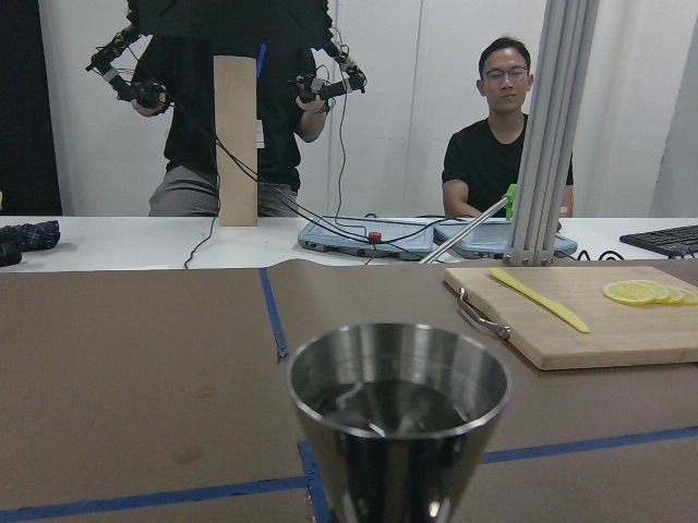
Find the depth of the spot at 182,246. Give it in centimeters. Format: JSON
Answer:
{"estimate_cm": 107.1}
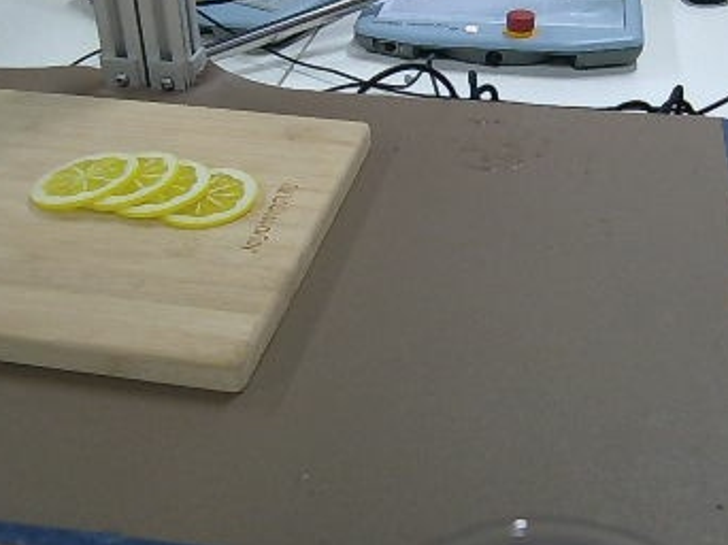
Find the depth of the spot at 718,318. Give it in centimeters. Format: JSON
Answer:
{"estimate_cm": 47.7}
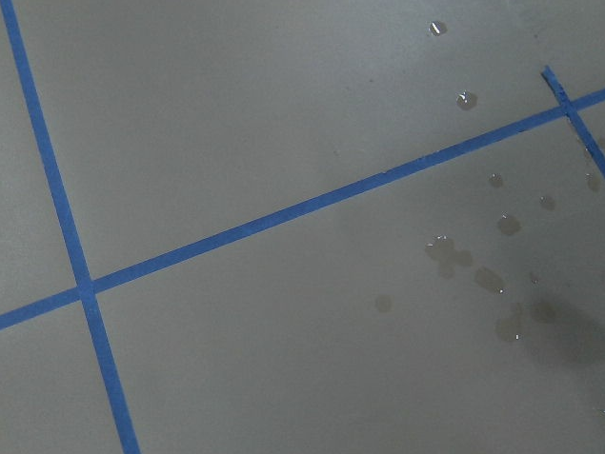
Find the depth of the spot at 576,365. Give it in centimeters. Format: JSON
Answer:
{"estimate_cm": 31.2}
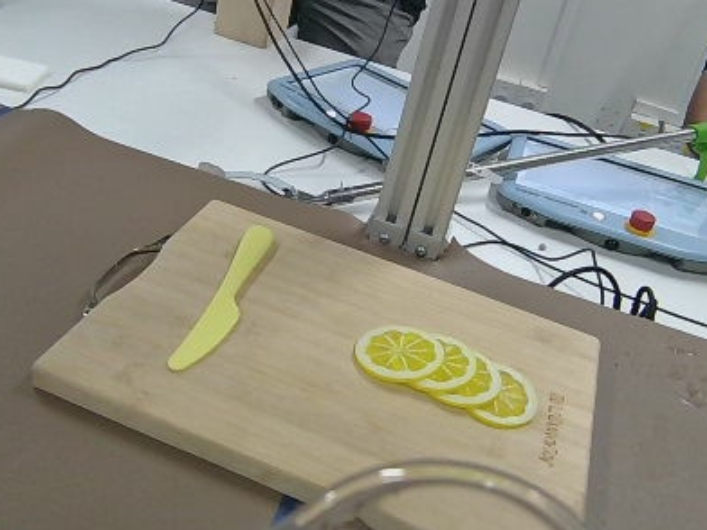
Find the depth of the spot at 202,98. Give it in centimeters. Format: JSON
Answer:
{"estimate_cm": 112.2}
